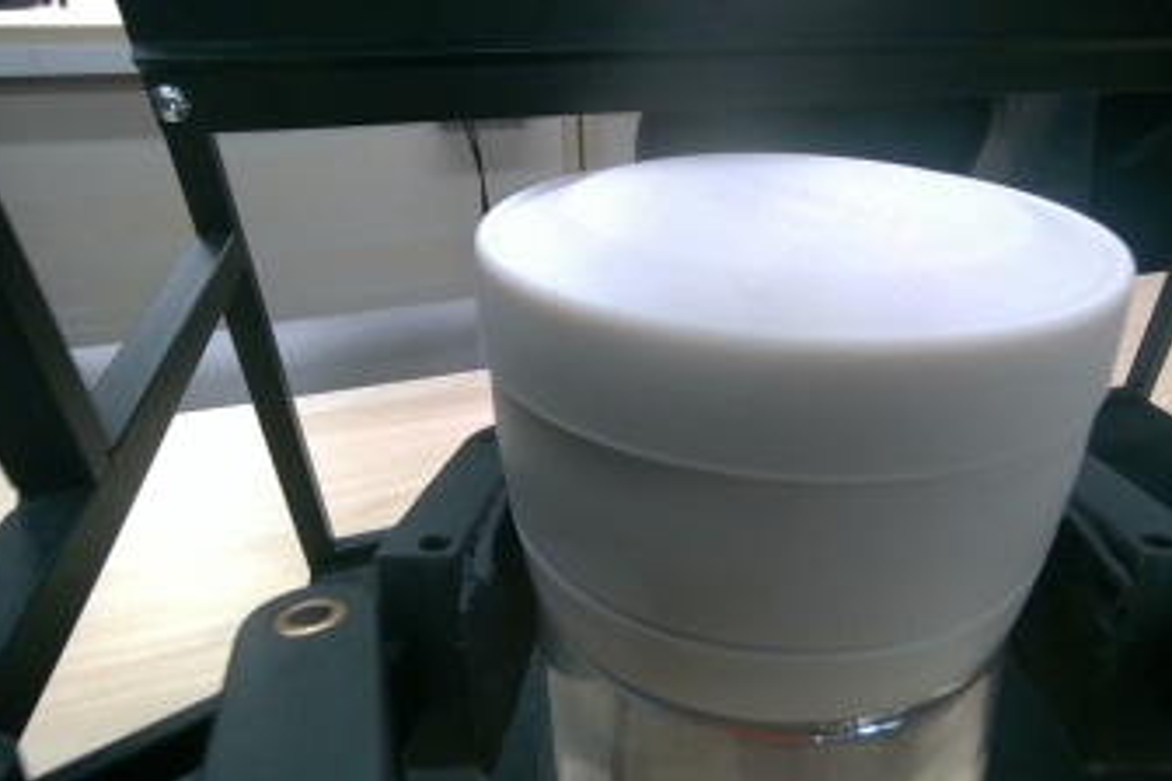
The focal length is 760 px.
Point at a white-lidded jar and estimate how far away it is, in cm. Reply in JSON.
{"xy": [800, 336], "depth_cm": 5.3}
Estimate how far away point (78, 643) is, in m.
0.317
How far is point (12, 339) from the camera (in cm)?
11.6
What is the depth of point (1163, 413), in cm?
45.8
